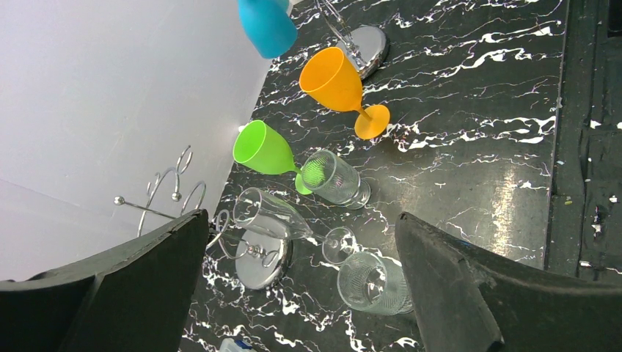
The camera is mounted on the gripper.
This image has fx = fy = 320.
Compared with the fingertips, the green cup sits off to the side by 0.07 metres to the left.
The approach depth from the fingertips to the green cup is about 0.29 metres.
